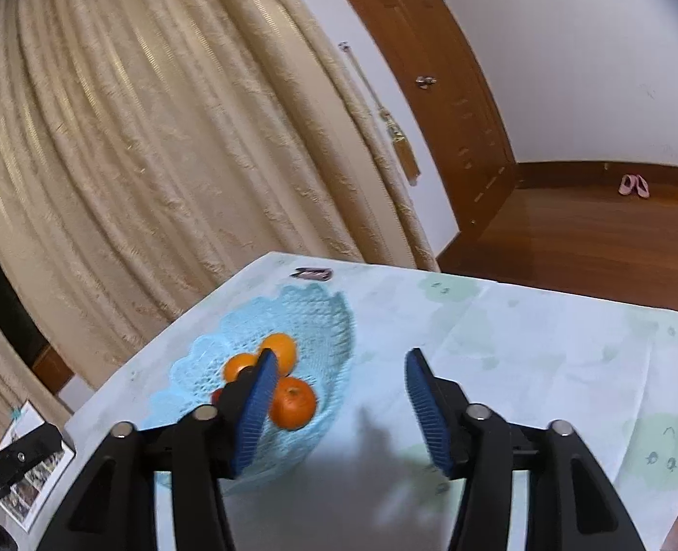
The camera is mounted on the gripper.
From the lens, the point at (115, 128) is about 0.534 metres away.
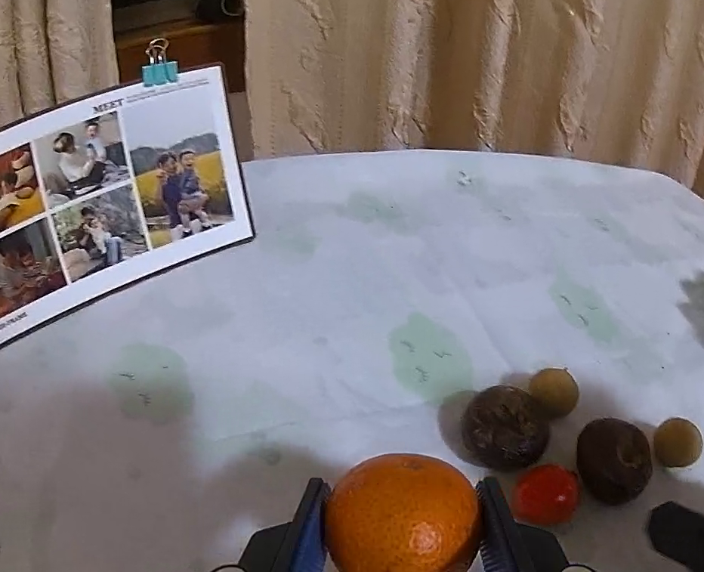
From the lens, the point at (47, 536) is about 0.153 metres away.
